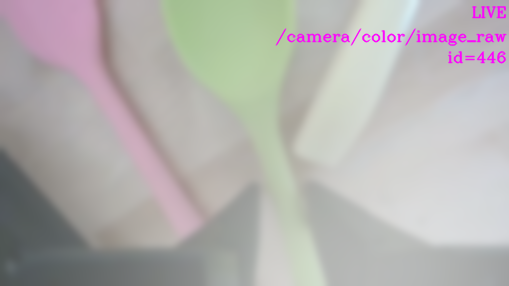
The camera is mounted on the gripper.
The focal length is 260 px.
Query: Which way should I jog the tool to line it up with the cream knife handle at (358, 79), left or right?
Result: right
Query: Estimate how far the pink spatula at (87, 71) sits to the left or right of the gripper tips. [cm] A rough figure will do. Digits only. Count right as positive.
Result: -9
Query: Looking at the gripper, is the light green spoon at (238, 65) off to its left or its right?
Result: left
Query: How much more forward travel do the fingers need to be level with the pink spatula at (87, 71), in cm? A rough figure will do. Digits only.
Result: 2
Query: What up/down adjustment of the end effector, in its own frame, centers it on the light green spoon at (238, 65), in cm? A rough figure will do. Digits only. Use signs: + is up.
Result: 5
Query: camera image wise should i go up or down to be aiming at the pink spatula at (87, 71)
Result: up
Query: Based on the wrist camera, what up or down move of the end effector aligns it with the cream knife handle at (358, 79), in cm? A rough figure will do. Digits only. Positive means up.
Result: 5
